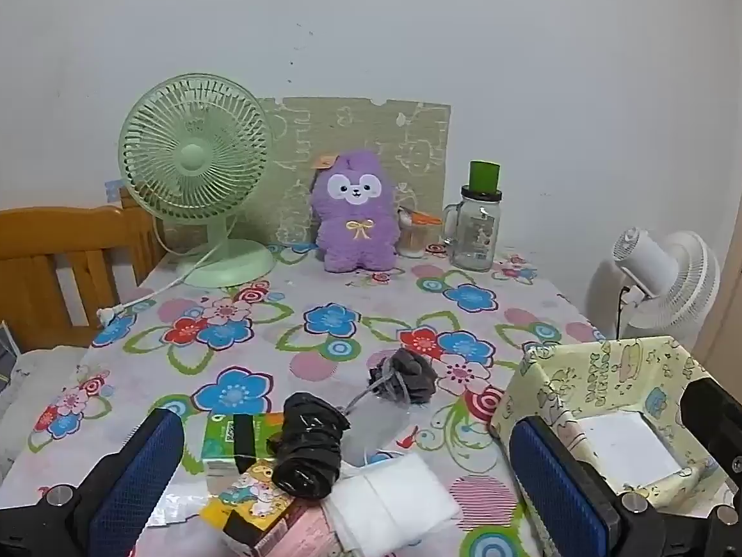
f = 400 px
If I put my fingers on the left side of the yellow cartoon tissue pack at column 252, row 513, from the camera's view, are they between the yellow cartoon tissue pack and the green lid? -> no
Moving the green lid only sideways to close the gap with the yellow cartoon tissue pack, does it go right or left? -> left
